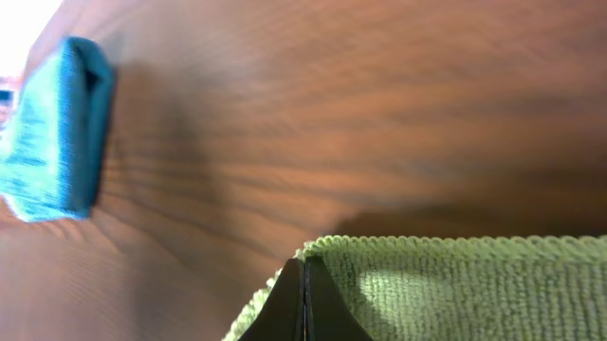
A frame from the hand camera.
(1) How far into the scene is pixel (354, 147), counting from the camera?
Solution: 106 mm.
(2) what is distance of pixel (106, 247) to the camera
Solution: 233 mm.
(3) closest to cam between pixel (93, 91) and pixel (528, 171)?
Solution: Pixel (528, 171).
(4) I need the actual distance from pixel (52, 249) to pixel (528, 171), not the on-screen one.
Solution: 418 mm.
(5) Which sits in front relative to the camera, pixel (62, 264) or pixel (49, 41)?
Solution: Pixel (62, 264).
